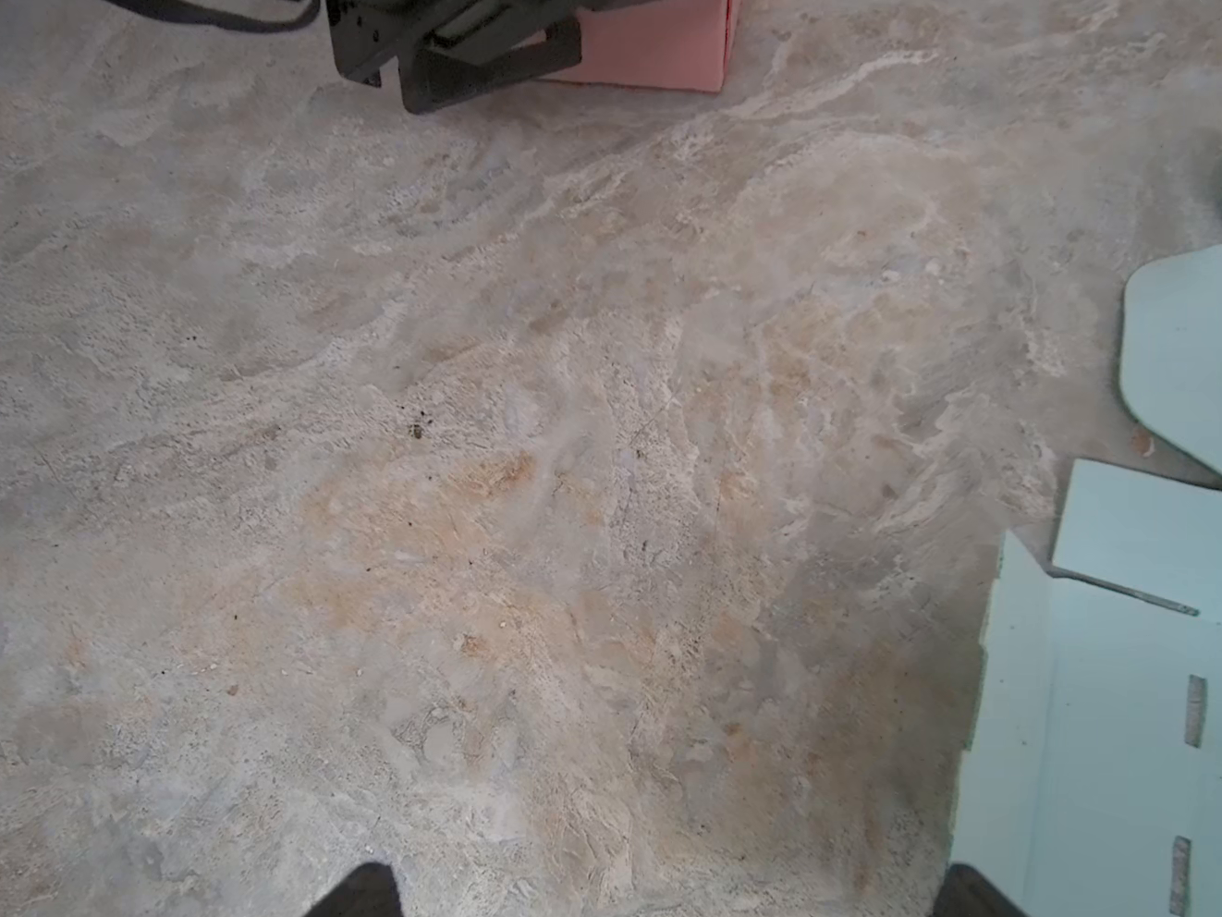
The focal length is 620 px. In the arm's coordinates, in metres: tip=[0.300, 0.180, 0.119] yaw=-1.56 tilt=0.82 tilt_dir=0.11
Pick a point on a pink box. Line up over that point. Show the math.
Pink box: pixel (662, 42)
Going straight down, the gripper lands at: (681, 843)
Gap right in the image ≈ 0.001 m
Gap up in the image ≈ 0.291 m
Image right, in the arm's axes = (cos(yaw), sin(yaw)) = (cos(-1.56), sin(-1.56)) = (0.011, -1.000)
Image up, in the arm's axes = (-sin(yaw), cos(yaw)) = (1.000, 0.011)
Move = gap right × image right + gap up × image up = 0.001 × (0.011, -1.000) + 0.291 × (1.000, 0.011) = (0.291, 0.002) m
Goal = tip + move = (0.300, 0.180) + (0.291, 0.002) = (0.591, 0.182) m
Distance to move = √(0.291² + 0.002²) = 0.291 m
Lined up before moving (within 0.02 m)? 0.291 ≥ 0.02, so no
